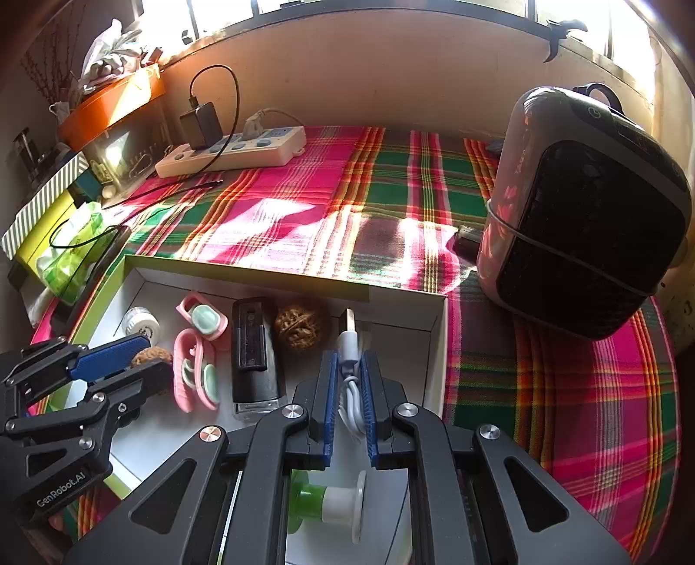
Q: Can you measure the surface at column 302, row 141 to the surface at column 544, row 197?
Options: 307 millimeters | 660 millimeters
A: 307 millimeters
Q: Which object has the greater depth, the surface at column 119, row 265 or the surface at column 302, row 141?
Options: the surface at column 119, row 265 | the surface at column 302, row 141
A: the surface at column 302, row 141
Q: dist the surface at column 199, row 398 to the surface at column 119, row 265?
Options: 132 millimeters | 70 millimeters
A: 132 millimeters
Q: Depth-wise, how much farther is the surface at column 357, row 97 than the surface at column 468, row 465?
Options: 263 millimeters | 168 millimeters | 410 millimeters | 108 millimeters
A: 263 millimeters
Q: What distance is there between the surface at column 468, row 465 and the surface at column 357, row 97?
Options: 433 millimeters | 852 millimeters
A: 433 millimeters
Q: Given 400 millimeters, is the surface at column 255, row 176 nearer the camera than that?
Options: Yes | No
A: Yes
